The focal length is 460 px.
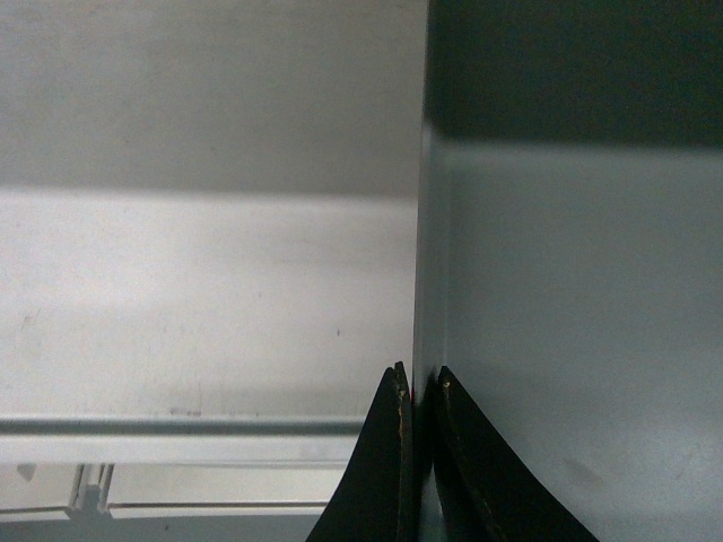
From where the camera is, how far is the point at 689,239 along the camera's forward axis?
0.120 m

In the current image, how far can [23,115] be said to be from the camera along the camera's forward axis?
0.921ft

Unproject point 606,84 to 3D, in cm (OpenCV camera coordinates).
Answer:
(6.6, -5.5, 12.9)

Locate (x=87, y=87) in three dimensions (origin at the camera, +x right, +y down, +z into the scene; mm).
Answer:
(-184, -124, 296)

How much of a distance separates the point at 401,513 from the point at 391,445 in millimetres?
12

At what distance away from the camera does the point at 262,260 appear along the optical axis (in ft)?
0.802

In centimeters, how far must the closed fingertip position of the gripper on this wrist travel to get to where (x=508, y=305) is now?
3.1

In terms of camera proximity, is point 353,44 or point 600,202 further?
point 353,44

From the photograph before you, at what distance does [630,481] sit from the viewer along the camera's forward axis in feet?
0.331

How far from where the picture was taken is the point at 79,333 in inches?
8.87

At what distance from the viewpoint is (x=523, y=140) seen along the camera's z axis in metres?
0.123

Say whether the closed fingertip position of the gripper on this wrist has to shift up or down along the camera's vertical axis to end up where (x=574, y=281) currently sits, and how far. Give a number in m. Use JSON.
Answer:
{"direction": "up", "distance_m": 0.022}

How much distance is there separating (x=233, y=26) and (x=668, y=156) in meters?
0.307

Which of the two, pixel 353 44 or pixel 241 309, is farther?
pixel 353 44

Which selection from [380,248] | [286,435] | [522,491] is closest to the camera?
[522,491]

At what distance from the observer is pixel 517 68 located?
0.128 meters

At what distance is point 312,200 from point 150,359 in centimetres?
11.9

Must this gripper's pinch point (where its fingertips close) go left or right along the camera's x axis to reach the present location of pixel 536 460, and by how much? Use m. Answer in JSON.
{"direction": "right", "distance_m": 0.027}

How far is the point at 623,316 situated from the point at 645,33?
84mm

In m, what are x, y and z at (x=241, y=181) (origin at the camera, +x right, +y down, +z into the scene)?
(-0.076, -0.057, 0.267)

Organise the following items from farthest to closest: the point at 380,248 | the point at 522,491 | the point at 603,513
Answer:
the point at 380,248 → the point at 603,513 → the point at 522,491

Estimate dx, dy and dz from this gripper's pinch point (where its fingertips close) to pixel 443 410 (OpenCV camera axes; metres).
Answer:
(0.004, 0.001, -0.017)

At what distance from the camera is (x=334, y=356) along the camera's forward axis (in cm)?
22.4

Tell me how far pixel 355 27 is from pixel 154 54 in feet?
0.460

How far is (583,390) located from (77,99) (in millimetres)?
331

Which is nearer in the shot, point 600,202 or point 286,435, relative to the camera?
point 600,202

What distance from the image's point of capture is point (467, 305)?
0.110 meters
